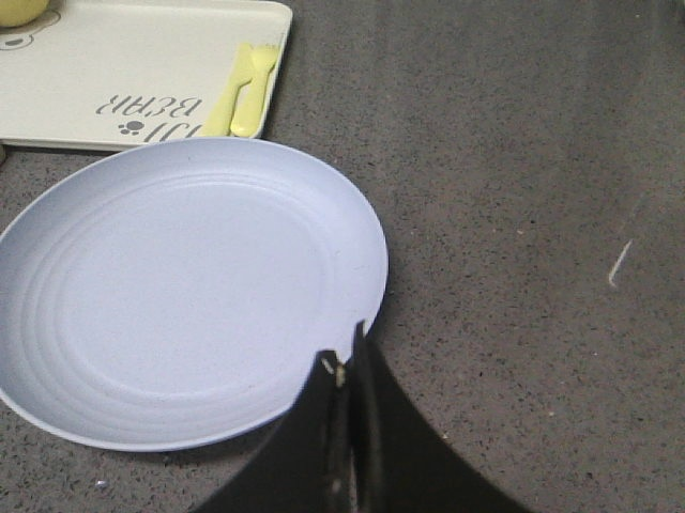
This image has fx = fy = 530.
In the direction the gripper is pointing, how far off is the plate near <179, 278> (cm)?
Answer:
20.2
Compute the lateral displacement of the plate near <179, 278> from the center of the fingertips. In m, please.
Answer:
left by 0.104
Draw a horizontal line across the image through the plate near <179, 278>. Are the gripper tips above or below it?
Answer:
below
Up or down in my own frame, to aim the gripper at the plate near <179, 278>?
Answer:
down
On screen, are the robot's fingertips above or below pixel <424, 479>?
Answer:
above
